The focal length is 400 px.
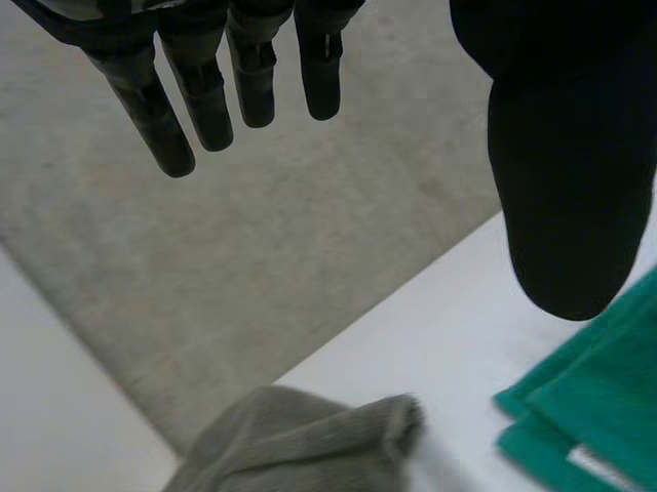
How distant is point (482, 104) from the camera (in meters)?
0.692

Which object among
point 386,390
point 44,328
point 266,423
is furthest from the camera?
point 44,328

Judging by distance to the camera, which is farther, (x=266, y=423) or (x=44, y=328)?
(x=44, y=328)

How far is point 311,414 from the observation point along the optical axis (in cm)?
35.9

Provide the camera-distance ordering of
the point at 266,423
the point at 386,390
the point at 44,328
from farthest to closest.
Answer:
1. the point at 44,328
2. the point at 386,390
3. the point at 266,423

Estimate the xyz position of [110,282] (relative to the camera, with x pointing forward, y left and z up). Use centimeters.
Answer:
(62.0, 33.9, -5.1)

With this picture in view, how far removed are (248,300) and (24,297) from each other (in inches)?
12.51

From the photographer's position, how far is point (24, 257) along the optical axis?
592 mm

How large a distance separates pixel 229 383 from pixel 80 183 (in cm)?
38.8

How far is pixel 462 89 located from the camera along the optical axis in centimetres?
68.5

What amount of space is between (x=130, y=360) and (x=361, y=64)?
1.976 feet

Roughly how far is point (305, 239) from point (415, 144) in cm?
24.5

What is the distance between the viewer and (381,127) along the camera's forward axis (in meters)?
0.668

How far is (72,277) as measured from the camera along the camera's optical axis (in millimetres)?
611

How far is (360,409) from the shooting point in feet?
1.092

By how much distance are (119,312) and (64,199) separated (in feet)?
0.621

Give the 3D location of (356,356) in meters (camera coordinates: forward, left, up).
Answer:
(0.569, -0.038, -0.151)

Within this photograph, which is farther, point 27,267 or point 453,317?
point 27,267

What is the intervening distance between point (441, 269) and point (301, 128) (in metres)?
0.328

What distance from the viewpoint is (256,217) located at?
64.7 centimetres

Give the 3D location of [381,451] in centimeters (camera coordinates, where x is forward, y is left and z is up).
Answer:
(32.0, -4.1, -16.1)

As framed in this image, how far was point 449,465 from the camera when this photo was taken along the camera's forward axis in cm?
29.5
